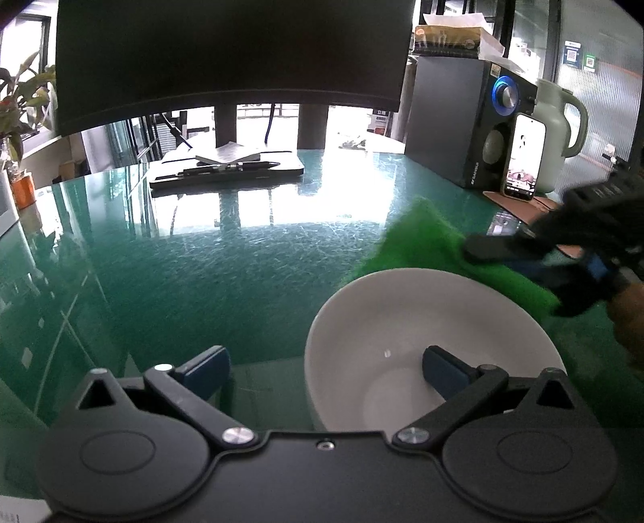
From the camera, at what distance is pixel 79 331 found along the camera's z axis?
151 millimetres

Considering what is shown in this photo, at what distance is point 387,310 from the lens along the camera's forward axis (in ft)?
0.500

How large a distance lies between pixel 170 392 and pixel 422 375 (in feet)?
0.387

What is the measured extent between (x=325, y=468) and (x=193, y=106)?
17.14 inches

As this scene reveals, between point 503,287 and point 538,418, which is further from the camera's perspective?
point 503,287

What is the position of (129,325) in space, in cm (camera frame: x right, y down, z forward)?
(-13.0, 3.2, 16.4)

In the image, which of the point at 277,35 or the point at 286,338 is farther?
the point at 277,35

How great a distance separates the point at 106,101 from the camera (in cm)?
27.5

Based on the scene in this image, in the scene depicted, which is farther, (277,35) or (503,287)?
(277,35)

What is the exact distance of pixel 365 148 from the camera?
76.1 cm

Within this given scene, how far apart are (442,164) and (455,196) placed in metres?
0.111

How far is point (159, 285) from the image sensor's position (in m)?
0.198

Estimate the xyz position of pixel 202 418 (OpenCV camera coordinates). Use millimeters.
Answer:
(-31, 35, 64)

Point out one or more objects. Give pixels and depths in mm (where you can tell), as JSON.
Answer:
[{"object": "dark green glass table", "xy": [201, 262]}, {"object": "boxy grey speaker", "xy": [455, 121], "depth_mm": 429}, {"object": "white bowl", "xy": [403, 314], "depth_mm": 155}, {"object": "dark monitor", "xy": [230, 56], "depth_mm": 302}]

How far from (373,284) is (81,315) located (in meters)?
0.205

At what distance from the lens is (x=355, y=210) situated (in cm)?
32.5

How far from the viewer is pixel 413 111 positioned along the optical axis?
1.744 ft

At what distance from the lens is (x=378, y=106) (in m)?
0.400
